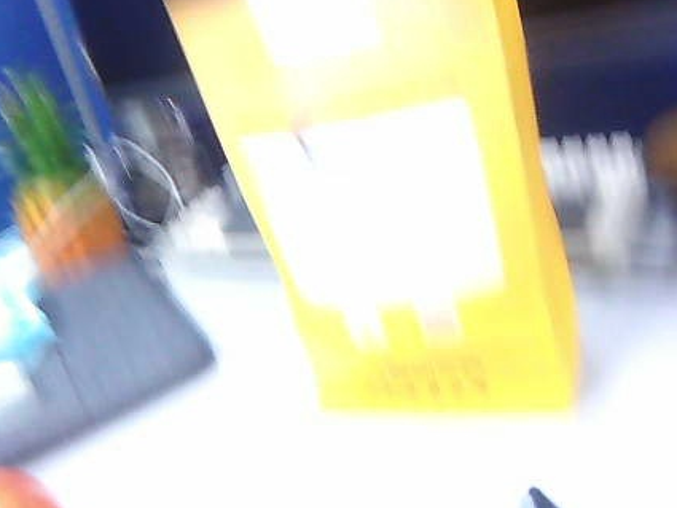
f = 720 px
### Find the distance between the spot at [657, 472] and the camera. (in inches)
14.3 inches

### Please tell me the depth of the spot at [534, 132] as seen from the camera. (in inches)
14.4 inches

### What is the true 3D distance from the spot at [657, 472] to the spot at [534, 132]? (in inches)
6.9 inches

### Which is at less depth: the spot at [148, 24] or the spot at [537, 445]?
the spot at [537, 445]

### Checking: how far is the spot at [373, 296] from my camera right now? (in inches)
15.1 inches

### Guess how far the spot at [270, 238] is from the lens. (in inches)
15.5 inches

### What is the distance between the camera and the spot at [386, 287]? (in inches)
14.9 inches

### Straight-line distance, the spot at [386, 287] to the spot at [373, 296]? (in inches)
0.4 inches

